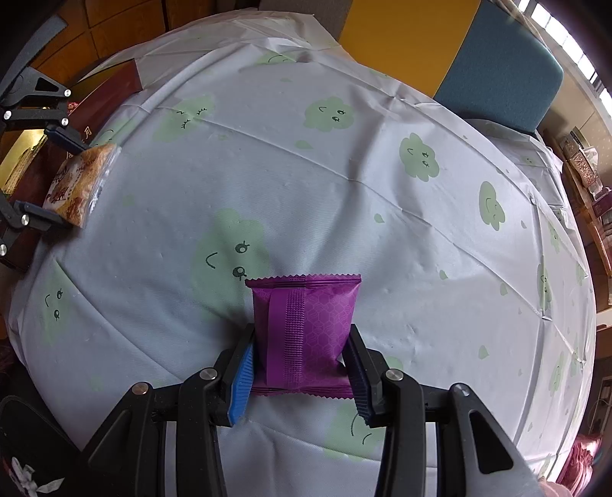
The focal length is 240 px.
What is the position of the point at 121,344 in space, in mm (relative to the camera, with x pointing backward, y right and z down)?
(-103, -105, 46)

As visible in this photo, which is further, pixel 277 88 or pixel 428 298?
pixel 277 88

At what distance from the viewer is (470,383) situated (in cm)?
12.1

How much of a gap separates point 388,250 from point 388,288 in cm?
2.5

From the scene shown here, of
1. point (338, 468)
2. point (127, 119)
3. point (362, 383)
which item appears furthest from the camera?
point (127, 119)

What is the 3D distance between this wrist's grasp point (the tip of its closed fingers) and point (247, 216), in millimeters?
76

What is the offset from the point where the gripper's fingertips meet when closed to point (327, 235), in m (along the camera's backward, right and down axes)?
(-0.014, 0.016, -0.056)

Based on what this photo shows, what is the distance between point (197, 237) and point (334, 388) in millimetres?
112

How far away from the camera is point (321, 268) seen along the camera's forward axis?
13.6cm

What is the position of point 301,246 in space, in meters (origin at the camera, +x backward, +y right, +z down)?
(-0.138, 0.001, -0.012)

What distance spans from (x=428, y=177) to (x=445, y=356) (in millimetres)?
148

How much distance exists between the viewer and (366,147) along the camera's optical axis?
174 mm

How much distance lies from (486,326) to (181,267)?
8.69 inches

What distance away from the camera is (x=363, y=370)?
0.080 metres

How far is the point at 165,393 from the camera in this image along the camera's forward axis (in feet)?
0.220

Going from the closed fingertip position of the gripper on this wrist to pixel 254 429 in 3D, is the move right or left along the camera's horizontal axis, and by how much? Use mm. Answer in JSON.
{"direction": "left", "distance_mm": 25}

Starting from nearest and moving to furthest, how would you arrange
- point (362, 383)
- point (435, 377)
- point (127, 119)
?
point (362, 383), point (435, 377), point (127, 119)

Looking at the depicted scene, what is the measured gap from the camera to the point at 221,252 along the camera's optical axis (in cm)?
13.0

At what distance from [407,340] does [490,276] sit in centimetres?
10.7

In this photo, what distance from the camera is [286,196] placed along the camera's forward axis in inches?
5.82

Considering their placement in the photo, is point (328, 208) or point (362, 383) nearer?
point (362, 383)

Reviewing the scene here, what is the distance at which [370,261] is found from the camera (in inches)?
5.56

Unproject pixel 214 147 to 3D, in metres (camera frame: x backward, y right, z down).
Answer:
(-0.154, -0.065, -0.091)

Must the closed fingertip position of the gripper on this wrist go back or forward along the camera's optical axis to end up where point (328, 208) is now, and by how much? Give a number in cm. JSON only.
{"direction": "forward", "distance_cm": 2.0}

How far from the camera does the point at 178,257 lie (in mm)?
126

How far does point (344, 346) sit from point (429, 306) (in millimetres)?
76

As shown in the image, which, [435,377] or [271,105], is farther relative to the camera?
[271,105]
